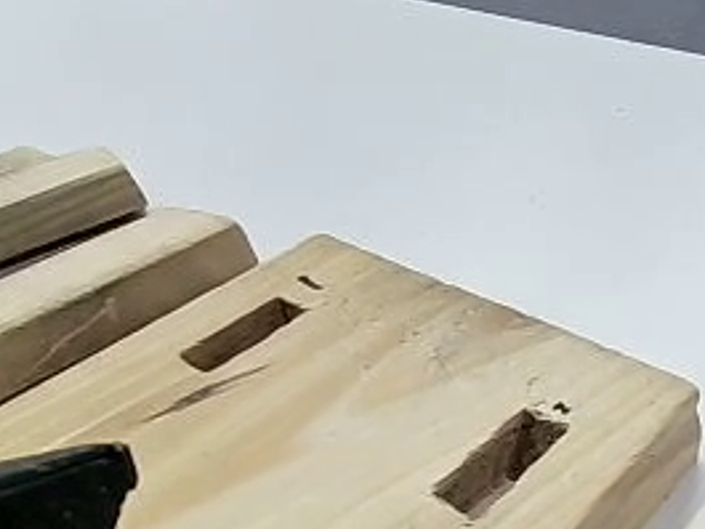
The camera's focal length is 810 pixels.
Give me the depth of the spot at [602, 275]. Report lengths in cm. 26.9 centimeters.
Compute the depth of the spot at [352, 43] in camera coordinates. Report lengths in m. 0.500 meters.
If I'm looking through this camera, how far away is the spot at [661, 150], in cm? 34.1 centimeters.
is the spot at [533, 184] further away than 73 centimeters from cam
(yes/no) No.
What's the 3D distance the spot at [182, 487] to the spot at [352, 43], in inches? 14.5 inches.
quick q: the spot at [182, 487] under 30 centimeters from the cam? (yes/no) Yes.
